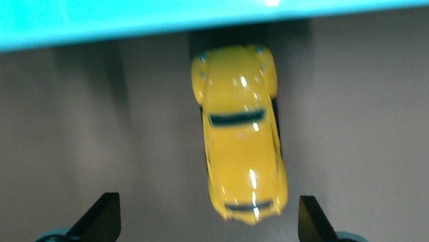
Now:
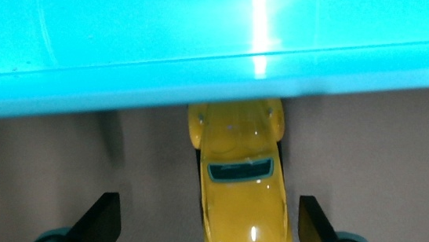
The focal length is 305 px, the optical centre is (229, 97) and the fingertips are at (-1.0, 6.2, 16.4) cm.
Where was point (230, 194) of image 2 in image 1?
[229, 139]
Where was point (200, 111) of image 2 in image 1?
[201, 69]
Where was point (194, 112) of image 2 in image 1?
[196, 70]
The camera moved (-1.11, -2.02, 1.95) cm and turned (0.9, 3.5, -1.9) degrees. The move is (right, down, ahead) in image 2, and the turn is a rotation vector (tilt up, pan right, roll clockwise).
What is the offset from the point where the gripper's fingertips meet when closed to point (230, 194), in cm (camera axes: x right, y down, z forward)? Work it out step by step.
Match in image 1: (229, 139)
Lens distortion: small
Corrected for the turn = (229, 139) rotated by (-0.9, -3.5, 1.9) degrees = (209, 144)
Disparity in y = 144 - 194 = -50 px
Pixels from centre = 144 - 97 = 47 px
Depth = (focal length * move down - pixels from centre * move ahead) / disparity = (305 * (-2.02) - 47 * 1.95) / (-50) = (-616.1 - 91.65) / (-50) = -707.75 / (-50) = 14.2 cm
Right of the camera = (x - centre x) * depth / focal length = (230 - 229) * 14.2 / 305 = 0.0 cm
Down from the camera = (y - centre y) * depth / focal length = (194 - 97) * 14.2 / 305 = 4.5 cm
From the fingertips = (right, down, depth) - fingertips = (0.0, 4.5, 14.2) - (-1.0, 6.2, 16.4) = (1.0, -1.7, -2.2) cm
Is that point where the fingertips would close? no
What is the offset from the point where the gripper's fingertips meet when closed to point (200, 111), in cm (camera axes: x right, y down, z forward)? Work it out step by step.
Match in image 1: (201, 69)
Lens distortion: small
Corrected for the turn = (201, 69) rotated by (-0.9, -3.5, 1.9) degrees = (183, 72)
Disparity in y = 72 - 111 = -39 px
Pixels from centre = 72 - 97 = -25 px
Depth = (focal length * move down - pixels from centre * move ahead) / disparity = (305 * (-2.02) - (-25) * 1.95) / (-39) = (-616.1 - (-48.75)) / (-39) = -567.35 / (-39) = 14.5 cm
Right of the camera = (x - centre x) * depth / focal length = (200 - 229) * 14.5 / 305 = -1.4 cm
Down from the camera = (y - centre y) * depth / focal length = (111 - 97) * 14.5 / 305 = 0.7 cm
From the fingertips = (right, down, depth) - fingertips = (-1.4, 0.7, 14.5) - (-1.0, 6.2, 16.4) = (-0.4, -5.5, -1.9) cm
Is that point where the fingertips would close? no
